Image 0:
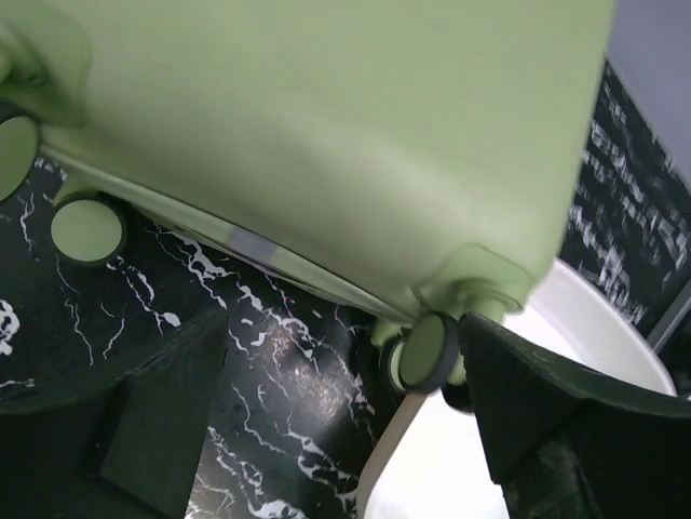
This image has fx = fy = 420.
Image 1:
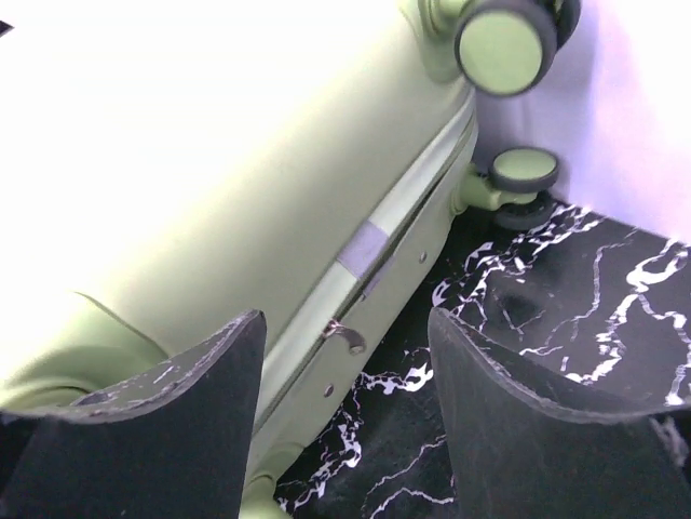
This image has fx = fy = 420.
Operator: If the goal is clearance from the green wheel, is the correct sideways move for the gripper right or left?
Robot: left
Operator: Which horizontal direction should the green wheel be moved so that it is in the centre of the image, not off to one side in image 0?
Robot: right
